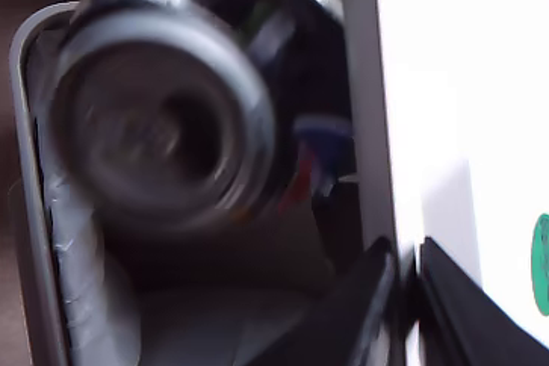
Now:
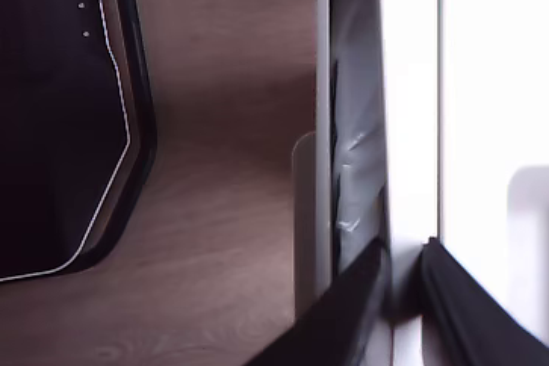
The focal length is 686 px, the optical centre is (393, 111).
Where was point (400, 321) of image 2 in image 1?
moved
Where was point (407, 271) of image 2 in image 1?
moved
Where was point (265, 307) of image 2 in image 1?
out of view
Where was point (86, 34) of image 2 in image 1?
out of view
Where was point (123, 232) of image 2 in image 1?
out of view
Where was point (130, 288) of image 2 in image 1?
out of view
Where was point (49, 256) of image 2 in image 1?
out of view
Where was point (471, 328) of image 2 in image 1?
on the gripper
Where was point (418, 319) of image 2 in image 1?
moved
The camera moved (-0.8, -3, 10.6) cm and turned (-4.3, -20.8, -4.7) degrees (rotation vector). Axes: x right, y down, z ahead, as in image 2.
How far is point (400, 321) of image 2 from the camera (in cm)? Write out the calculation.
Same point in image 1: it moved, so can't triangulate
Depth ≈ 12.0 cm
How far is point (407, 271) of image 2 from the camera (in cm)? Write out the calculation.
Same point in image 1: it moved, so can't triangulate
Depth ≈ 13.5 cm
